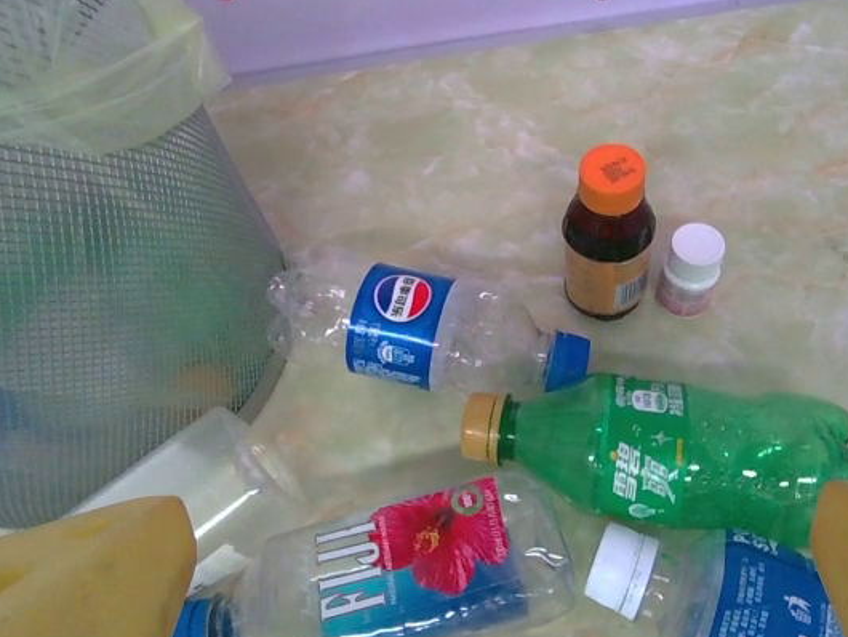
After rotating the image a quarter turn to the right, would the blue-capped bottle seen at x=429, y=332 sit above or below the green soda bottle seen at x=668, y=453? above
In the camera's view, shifting the gripper which way, right or left, would widen the sideways gap to the green soda bottle seen at x=668, y=453? left
Explaining to a person looking back at the camera: is the brown orange-capped vial on their left or right relative to the blue-capped bottle seen at x=429, y=332? left
In a Cartesian frame with y pointing up over the image, would subtracting the y of the blue-capped bottle seen at x=429, y=332 from the y of the green soda bottle seen at x=668, y=453 give a positive or negative number? negative
Which side of the photo, top or bottom, should a crop start from so that the brown orange-capped vial disappears before the green soda bottle seen at x=668, y=453? top
If a scanner read this picture from top to bottom, which of the blue-capped bottle seen at x=429, y=332 or the brown orange-capped vial would get scanned first? the brown orange-capped vial
